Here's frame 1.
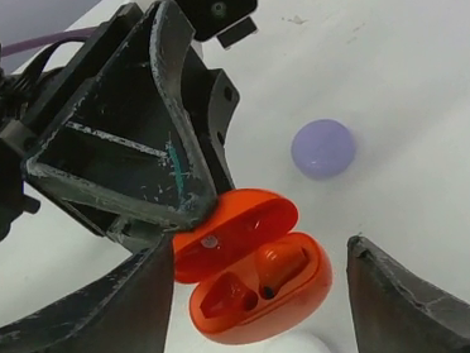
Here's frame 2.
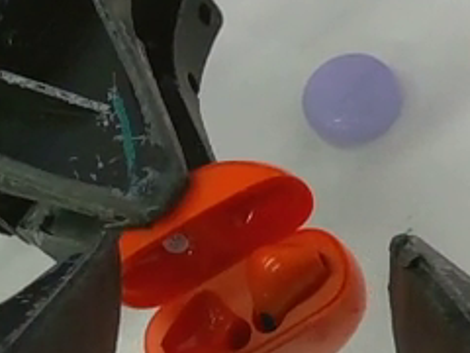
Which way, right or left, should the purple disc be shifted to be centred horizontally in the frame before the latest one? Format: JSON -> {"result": "left"}
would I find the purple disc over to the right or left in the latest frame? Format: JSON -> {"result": "right"}
